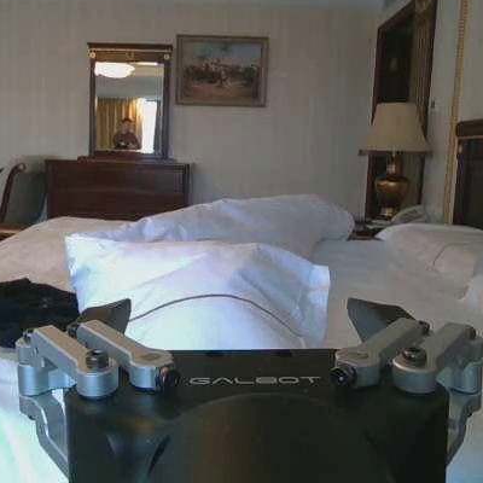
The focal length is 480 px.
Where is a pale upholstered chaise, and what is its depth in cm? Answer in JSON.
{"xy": [7, 196], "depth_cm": 341.4}
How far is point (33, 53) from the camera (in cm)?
395.7
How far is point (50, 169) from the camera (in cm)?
363.2
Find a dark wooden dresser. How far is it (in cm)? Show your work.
Location: (104, 187)
Edges: (48, 186), (189, 191)
Span in pixels = sqrt((189 - 48)**2 + (191 - 186)**2) = 141 px
Physical span ~ 108.3 cm
Distance from the camera = focal length * physical span / span in pixels = 480 * 108.3 / 141 = 368.7 cm
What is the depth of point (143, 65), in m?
3.930
